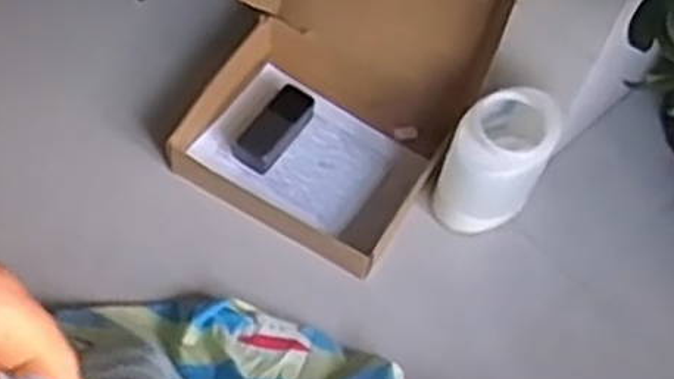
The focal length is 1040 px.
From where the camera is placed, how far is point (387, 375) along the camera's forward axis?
1241mm

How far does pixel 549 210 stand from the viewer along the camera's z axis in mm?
1437

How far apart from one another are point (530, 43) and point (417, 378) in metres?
0.48

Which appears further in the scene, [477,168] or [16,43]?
[16,43]

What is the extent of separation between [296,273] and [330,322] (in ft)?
0.27

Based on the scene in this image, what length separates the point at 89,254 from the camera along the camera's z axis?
4.488ft

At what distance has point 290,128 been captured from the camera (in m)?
1.46

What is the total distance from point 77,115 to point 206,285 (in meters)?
0.34

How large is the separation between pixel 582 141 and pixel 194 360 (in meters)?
0.61

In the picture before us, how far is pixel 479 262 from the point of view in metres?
1.42

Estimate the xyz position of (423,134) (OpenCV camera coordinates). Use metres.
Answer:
(0.117, -0.076, 1.427)

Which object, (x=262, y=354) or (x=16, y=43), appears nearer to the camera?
(x=262, y=354)

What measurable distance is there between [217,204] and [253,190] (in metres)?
0.06

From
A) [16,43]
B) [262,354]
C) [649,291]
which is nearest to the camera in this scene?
[262,354]

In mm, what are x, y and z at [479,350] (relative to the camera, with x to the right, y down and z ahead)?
(184, 208, 1371)

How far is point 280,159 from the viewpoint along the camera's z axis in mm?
1452

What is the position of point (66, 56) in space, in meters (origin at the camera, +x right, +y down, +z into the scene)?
(-0.403, -0.198, 1.536)

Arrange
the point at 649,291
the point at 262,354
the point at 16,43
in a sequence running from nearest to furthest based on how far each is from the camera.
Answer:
the point at 262,354, the point at 649,291, the point at 16,43

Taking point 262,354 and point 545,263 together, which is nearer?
point 262,354

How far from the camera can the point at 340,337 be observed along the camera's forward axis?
133.6cm

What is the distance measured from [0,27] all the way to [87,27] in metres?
0.14

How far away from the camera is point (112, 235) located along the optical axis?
138.8 centimetres

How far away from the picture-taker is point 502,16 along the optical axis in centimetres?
127.7
